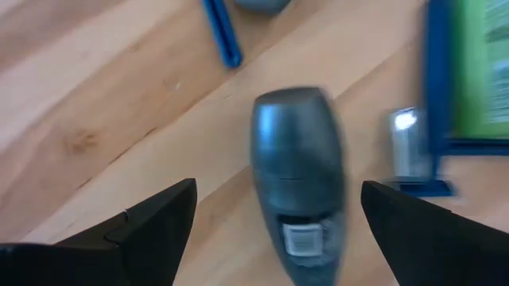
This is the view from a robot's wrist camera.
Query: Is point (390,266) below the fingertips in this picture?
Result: Yes.
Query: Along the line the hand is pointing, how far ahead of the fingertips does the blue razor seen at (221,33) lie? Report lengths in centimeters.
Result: The blue razor seen at (221,33): 4.7cm.
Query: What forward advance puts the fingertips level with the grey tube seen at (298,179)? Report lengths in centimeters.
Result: The grey tube seen at (298,179): 1.2cm.
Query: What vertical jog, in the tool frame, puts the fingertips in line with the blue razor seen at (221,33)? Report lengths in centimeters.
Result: 6.4cm up in the tool frame.
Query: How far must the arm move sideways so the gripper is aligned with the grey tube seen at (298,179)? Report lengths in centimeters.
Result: 0.9cm right to line up with the grey tube seen at (298,179).
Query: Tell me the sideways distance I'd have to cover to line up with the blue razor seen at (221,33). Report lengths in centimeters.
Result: From here, 2.8cm left.
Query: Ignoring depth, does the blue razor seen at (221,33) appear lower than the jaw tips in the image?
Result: No.
